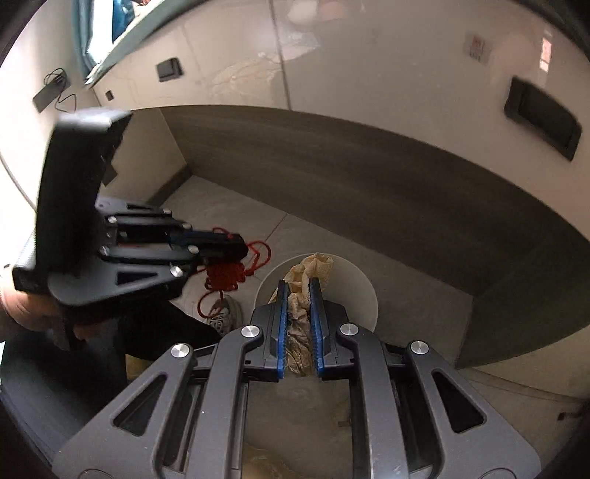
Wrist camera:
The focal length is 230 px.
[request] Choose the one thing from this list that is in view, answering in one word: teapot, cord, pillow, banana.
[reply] Cord
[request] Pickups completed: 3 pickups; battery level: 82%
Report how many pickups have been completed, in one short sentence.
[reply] 3 pickups have been completed.
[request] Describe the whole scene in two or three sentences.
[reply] A dark gripper with blue-edged fingertips holds a crumpled piece of tan paper above a round, pale object on a gray tiled floor. On the left, a hand holds another black device with a knotted red cord hanging from it. Glossy pale panels with black fittings curve across the top of the view, above a dark gray surface.
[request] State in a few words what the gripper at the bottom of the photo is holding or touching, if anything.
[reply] A crumpled tan paper wad
[request] what's the real distance the point at (x=157, y=296) to the crumpled tan paper wad seen at (x=301, y=317)
Answer in a sentence.
[reply] That's roughly 8.5 centimetres.
